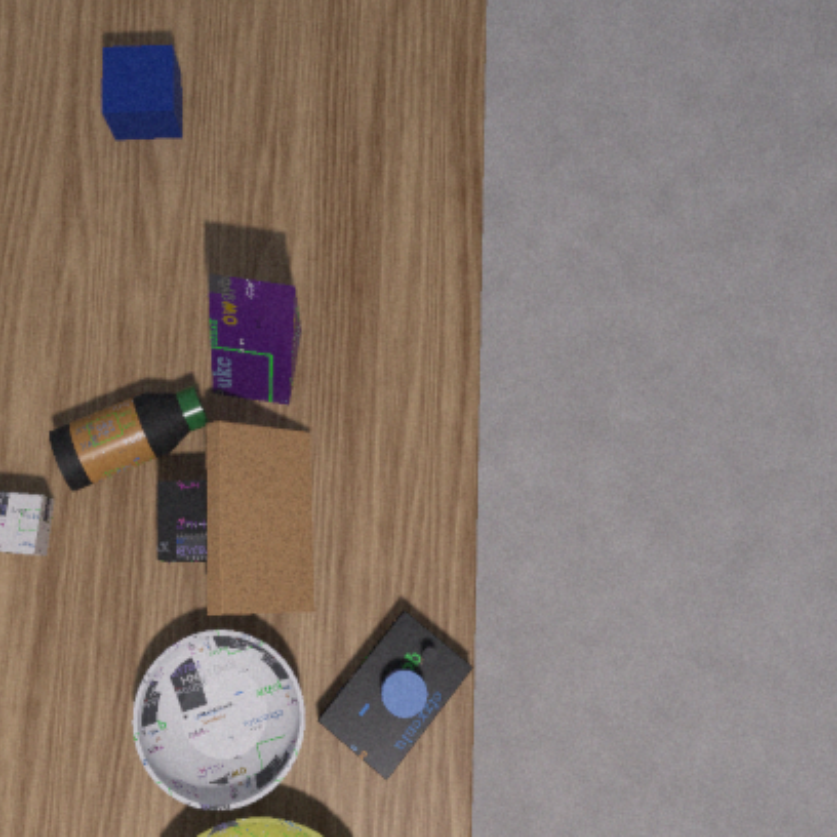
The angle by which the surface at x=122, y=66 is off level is 0°.
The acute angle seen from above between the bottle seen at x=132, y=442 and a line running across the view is 23°.
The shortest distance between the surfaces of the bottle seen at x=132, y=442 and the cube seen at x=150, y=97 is 195 millimetres.
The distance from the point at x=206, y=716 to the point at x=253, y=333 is 262 millimetres.
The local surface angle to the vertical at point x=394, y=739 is 90°.
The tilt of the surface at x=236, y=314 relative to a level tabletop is 65°.
